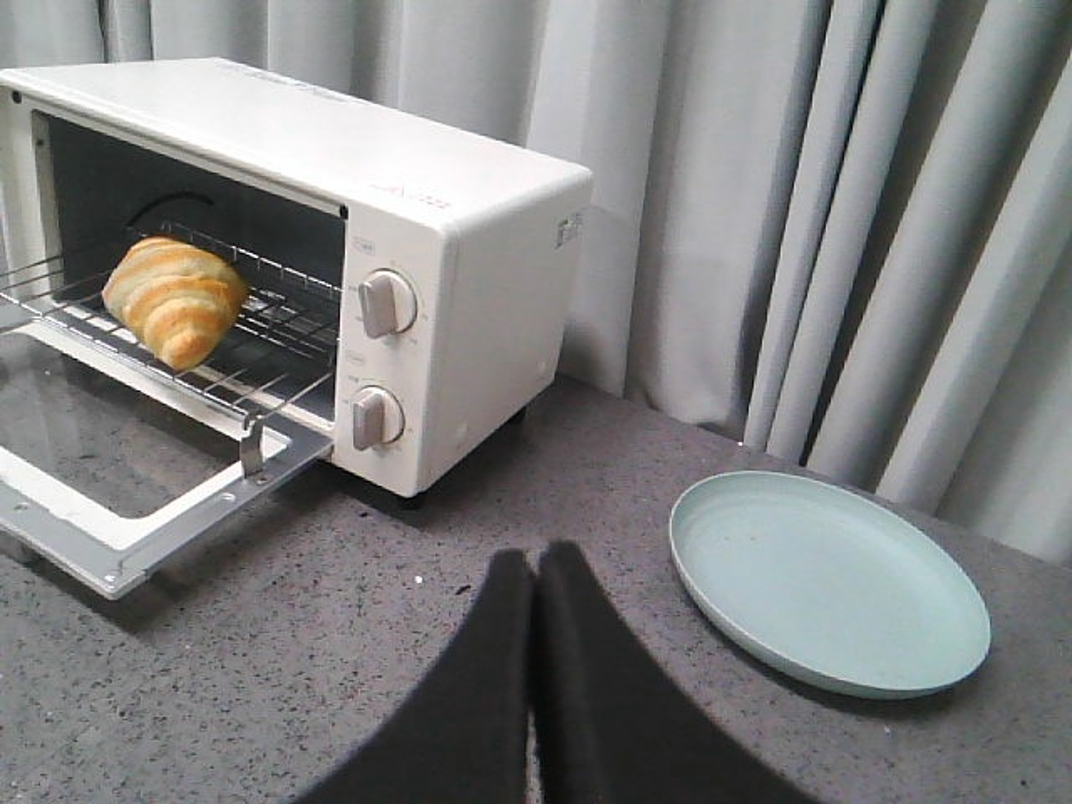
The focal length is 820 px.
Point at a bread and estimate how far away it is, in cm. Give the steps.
Pixel: (173, 292)
Endpoints: (139, 341), (206, 253)
Size in the image = sqrt((206 - 139)**2 + (341 - 253)**2) = 111 px
True size ~ 7.2 cm
Distance = focal length * true size / size in the image = 820 * 7.2 / 111 = 53.2 cm
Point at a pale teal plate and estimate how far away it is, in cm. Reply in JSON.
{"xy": [816, 578], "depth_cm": 54.9}
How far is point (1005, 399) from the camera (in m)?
0.64
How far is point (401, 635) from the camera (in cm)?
45.0
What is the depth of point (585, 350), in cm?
73.8
